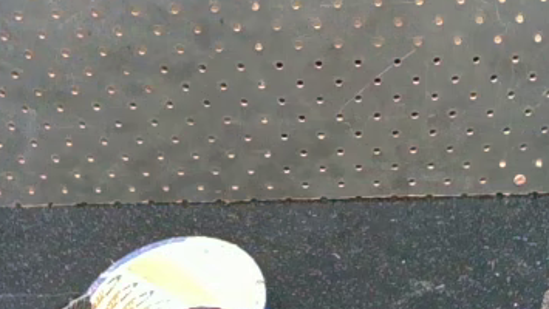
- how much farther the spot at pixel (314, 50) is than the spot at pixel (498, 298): 4.8 cm
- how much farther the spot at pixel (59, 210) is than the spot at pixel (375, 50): 7.3 cm
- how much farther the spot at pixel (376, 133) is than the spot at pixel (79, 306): 25.3 cm
